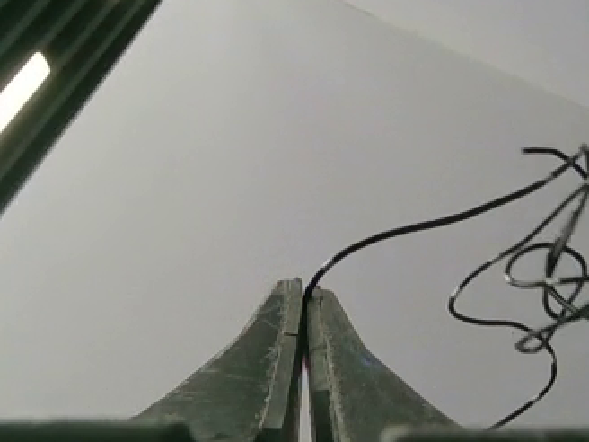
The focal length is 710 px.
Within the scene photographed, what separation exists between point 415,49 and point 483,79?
9.3 centimetres

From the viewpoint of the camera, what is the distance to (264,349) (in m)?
0.102

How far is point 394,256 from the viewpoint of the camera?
0.782m

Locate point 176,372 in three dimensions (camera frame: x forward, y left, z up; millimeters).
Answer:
(745, 123, -159)

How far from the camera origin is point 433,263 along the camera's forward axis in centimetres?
77.9

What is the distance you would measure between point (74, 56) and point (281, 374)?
261.4 centimetres

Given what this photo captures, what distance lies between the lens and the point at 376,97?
85.7 centimetres

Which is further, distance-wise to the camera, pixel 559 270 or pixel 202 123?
pixel 202 123

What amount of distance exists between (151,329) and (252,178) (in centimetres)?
20.5

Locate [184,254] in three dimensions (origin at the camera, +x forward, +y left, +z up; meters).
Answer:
(0.791, 0.123, -0.037)

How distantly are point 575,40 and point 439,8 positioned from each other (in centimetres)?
16.2

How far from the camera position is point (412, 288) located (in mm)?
769

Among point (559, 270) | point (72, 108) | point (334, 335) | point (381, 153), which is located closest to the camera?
point (334, 335)

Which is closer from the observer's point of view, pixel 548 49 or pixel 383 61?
pixel 548 49

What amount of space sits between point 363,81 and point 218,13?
211mm

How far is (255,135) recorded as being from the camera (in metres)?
0.843

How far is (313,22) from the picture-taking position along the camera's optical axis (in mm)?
899

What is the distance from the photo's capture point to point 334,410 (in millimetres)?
80

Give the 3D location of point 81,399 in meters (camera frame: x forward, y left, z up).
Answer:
(0.737, 0.220, -0.185)

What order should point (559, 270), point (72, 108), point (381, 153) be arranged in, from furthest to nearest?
point (72, 108) > point (381, 153) > point (559, 270)

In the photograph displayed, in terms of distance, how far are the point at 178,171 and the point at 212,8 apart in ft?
0.770

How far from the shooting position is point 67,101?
2.588 metres
